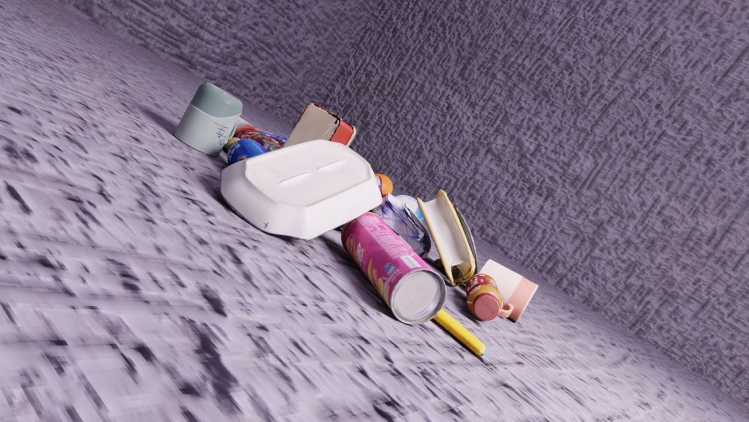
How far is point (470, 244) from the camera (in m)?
1.09
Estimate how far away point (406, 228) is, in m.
1.07
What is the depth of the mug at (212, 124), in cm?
94.5
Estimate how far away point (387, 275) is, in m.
0.66
